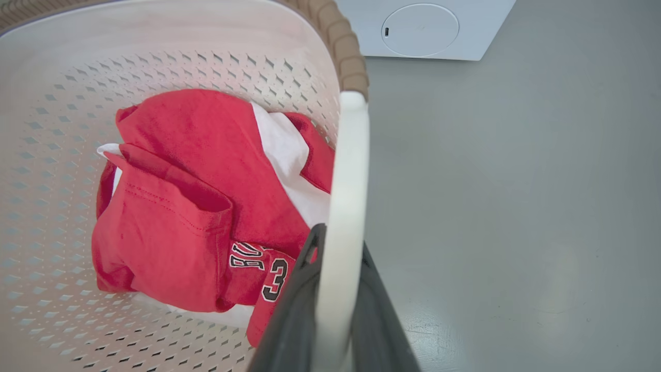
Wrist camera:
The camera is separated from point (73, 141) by 207 mm.
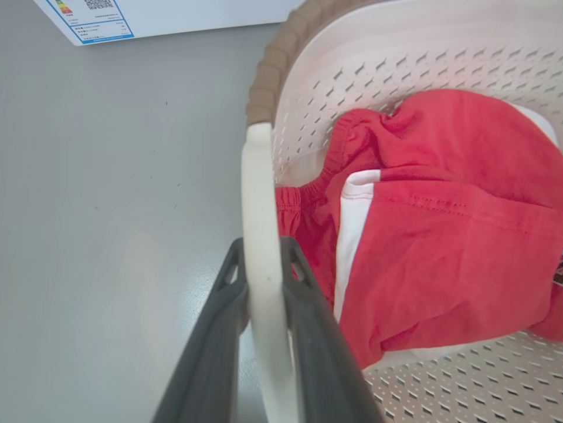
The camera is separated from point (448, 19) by 148 mm.
